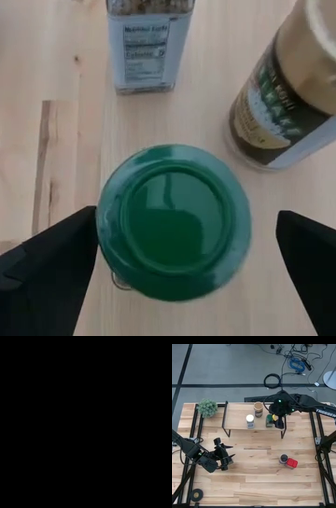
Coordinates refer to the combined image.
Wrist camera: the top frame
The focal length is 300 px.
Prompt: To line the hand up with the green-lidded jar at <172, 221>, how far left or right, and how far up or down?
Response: 0.7 centimetres left and 1.3 centimetres up.

